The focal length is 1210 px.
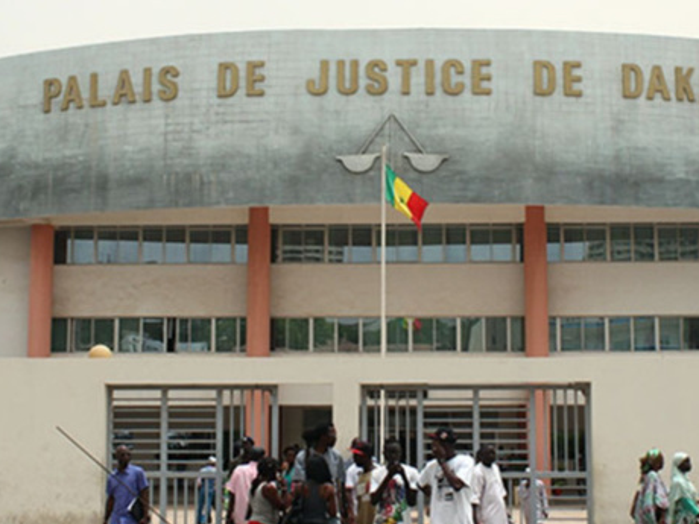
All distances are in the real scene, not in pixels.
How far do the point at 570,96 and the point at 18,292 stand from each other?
15.3m

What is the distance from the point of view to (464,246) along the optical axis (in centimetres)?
3163

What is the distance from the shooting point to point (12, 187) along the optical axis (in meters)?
30.1

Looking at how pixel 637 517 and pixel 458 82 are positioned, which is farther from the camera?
pixel 458 82

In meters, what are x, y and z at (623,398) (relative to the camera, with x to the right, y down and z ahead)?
(3.39, 1.69, 14.79)

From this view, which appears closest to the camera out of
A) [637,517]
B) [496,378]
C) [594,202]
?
[637,517]

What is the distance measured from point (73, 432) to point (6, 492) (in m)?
1.15

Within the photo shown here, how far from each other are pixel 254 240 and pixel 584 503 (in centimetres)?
1543

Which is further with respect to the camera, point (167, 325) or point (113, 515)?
point (167, 325)

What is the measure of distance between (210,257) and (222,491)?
17.3 metres

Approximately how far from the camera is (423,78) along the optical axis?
28249 mm

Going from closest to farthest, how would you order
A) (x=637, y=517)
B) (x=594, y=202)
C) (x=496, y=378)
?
(x=637, y=517) < (x=496, y=378) < (x=594, y=202)

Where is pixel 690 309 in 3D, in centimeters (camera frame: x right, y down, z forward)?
(890, 123, 3116)

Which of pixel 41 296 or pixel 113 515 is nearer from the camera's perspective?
pixel 113 515

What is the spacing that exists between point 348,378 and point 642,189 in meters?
15.5

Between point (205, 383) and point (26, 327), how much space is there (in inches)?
735

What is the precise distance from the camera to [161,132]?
2883 cm

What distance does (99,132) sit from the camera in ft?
96.2

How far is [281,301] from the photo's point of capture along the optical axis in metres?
31.6

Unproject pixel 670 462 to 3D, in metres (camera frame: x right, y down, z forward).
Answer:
(3.95, 2.47, 14.71)

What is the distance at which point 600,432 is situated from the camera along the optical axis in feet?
48.5

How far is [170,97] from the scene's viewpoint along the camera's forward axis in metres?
28.9

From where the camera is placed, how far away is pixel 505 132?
92.0 feet
